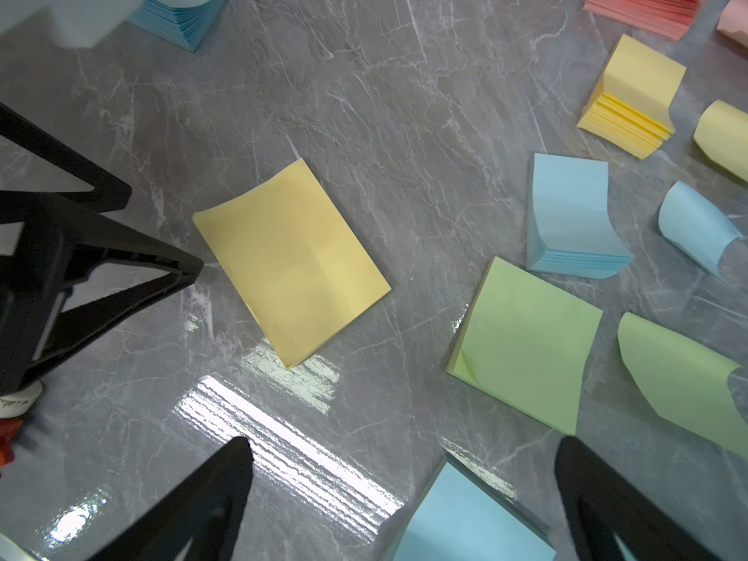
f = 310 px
What's the distance from the claw tips to the curled yellow page at pixel (738, 138)? Report lengths in meters. 0.311 m
the 3d offset from hand to the curled blue page at pixel (695, 223) in hand frame
Report lengths in meters. right: 0.201 m, up: 0.020 m and forward: 0.149 m
Should the end effector go left or right so it's aligned with the loose green page at pixel (694, 389)? right
What's the along-axis gap between the gripper tips and the loose green page at pixel (694, 389)? Report lengths in meters. 0.086 m
